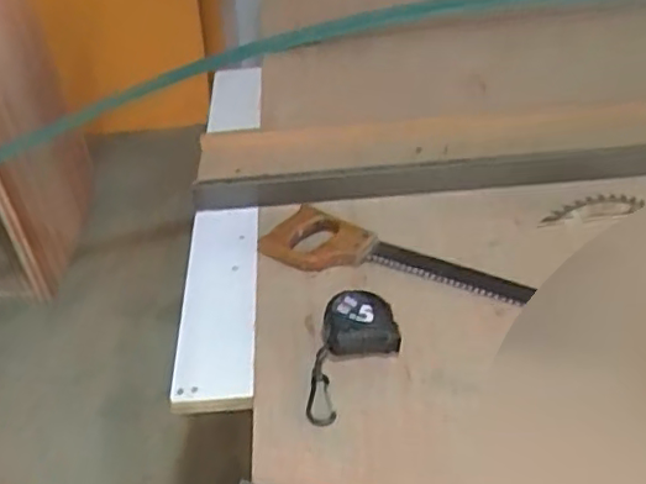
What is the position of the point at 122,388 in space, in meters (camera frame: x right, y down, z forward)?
(-0.542, 0.396, 1.893)

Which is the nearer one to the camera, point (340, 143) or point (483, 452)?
point (483, 452)

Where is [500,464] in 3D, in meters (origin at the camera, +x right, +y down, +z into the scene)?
(0.153, 0.192, 0.614)

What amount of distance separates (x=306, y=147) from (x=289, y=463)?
0.48m

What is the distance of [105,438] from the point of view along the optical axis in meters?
1.81

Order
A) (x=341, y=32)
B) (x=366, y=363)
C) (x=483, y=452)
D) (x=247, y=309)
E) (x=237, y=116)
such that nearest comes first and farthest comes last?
1. (x=483, y=452)
2. (x=366, y=363)
3. (x=247, y=309)
4. (x=341, y=32)
5. (x=237, y=116)

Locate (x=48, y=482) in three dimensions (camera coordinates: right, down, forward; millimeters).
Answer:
(-666, 583, 1690)

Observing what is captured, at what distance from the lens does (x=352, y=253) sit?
0.81 metres

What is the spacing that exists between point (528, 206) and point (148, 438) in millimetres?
1296

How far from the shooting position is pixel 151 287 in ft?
6.67

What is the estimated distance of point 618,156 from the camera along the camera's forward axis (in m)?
0.89

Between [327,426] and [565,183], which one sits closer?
[327,426]

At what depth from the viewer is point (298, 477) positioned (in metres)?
0.62

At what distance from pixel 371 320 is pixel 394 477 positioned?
0.16 m

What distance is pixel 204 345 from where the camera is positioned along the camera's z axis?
0.74m

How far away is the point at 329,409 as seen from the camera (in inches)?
26.55

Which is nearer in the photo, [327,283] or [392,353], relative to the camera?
[392,353]

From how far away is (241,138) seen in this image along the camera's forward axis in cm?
98.0

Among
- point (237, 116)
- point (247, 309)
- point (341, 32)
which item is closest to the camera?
point (247, 309)

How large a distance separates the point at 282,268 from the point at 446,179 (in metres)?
0.23

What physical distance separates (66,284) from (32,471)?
0.57 meters

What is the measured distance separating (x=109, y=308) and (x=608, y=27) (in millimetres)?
1502

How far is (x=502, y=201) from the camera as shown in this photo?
0.88 m
